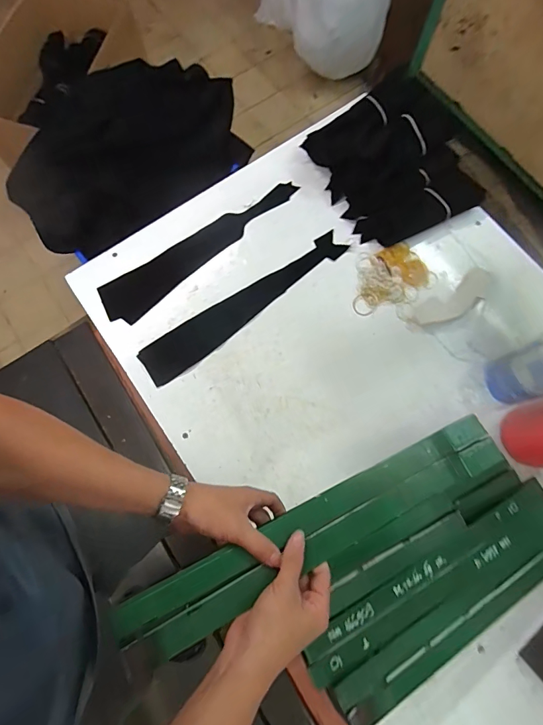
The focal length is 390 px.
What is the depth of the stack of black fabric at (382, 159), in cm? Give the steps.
Edges: (365, 95), (436, 225)
True span ~ 32.6 cm
Apparent span = sqrt((436 - 365)**2 + (225 - 95)**2) = 148 px
Depth = focal length * true span / apparent span = 390 * 32.6 / 148 = 85.9 cm
